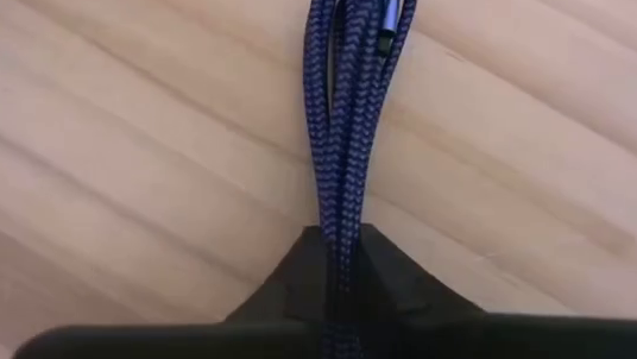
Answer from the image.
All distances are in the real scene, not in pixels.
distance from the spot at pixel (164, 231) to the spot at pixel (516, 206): 94mm
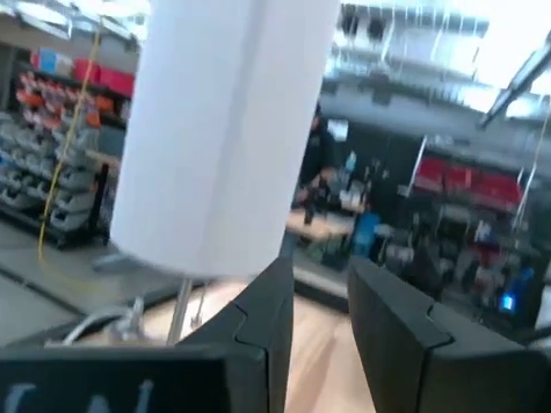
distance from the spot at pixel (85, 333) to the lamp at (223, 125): 316mm
